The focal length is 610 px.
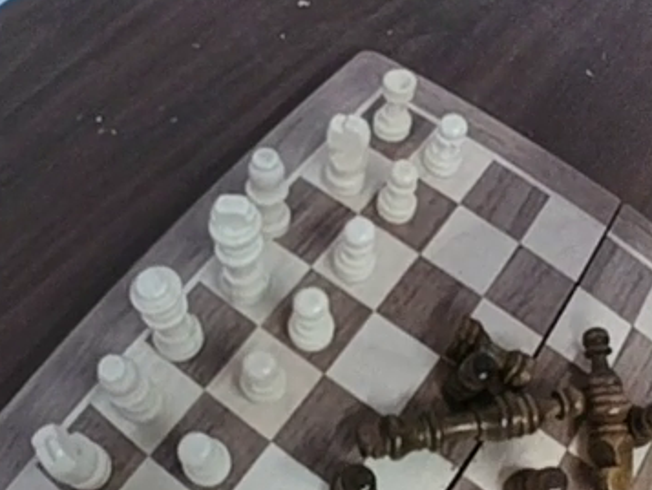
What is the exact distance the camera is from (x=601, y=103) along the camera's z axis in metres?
0.323

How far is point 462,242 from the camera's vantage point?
0.242m

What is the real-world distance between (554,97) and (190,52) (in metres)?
0.201

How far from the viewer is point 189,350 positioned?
210 mm

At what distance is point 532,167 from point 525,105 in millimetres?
69

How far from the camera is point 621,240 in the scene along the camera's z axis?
247mm

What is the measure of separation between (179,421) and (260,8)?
244 mm

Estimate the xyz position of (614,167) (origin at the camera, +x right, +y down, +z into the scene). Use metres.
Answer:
(0.151, -0.043, 0.300)

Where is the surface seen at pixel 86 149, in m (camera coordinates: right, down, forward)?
(-0.118, -0.049, 0.289)

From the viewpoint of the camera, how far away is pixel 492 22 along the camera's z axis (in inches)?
13.73

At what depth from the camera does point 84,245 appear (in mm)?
263

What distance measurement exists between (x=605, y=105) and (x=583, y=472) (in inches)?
8.45

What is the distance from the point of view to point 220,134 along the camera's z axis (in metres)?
0.295

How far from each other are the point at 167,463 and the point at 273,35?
0.773ft

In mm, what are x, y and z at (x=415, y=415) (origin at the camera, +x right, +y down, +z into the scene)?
(30, 56, 197)

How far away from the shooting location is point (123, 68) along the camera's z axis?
1.039 feet

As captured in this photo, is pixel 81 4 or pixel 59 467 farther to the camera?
pixel 81 4

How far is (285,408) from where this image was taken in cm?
20.7

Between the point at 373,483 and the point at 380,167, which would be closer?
the point at 373,483

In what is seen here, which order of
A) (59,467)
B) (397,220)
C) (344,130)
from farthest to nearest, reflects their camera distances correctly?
(397,220) → (344,130) → (59,467)

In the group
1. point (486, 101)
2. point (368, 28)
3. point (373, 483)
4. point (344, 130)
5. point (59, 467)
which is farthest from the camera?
point (368, 28)

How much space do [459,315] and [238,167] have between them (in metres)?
0.109

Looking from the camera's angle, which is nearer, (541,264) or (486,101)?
(541,264)
